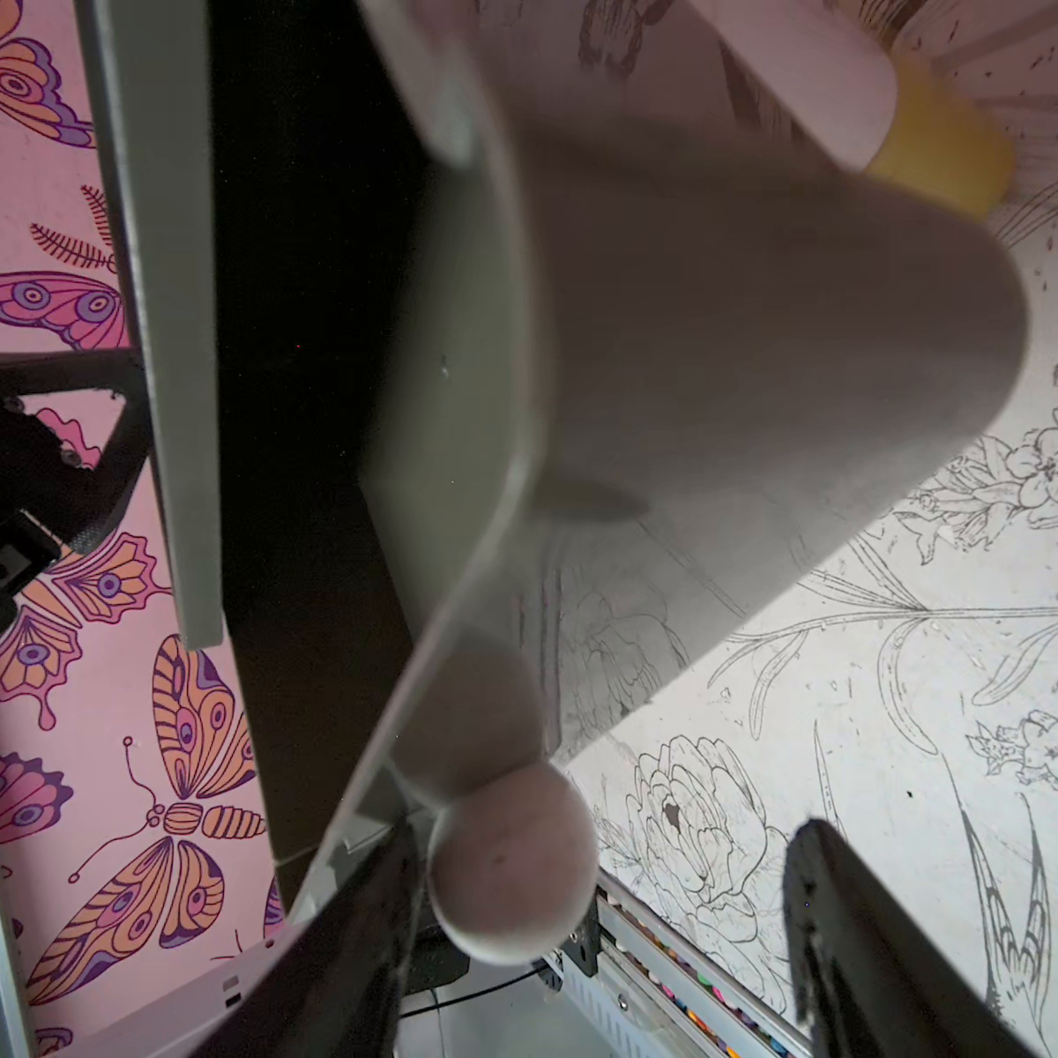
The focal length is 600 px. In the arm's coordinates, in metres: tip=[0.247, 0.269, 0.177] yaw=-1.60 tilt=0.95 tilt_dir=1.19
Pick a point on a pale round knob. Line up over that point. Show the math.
Pale round knob: pixel (547, 872)
Where the gripper would land: (610, 858)
Offset right in the image ~ 0.000 m
Offset up in the image ~ 0.003 m
Image right, in the arm's axes = (cos(yaw), sin(yaw)) = (cos(-1.60), sin(-1.60)) = (-0.029, -1.000)
Image up, in the arm's axes = (-sin(yaw), cos(yaw)) = (1.000, -0.029)
Move = offset right * image right + offset up * image up = 0.000 * (-0.029, -1.000) + 0.003 * (1.000, -0.029) = (0.003, 0.000) m
Goal = tip + move = (0.247, 0.269) + (0.003, 0.000) = (0.250, 0.269) m
Distance to move = sqrt(0.003**2 + 0.000**2) = 0.003 m
Lined up before moving (within 0.02 m)? 0.003 < 0.02, so yes
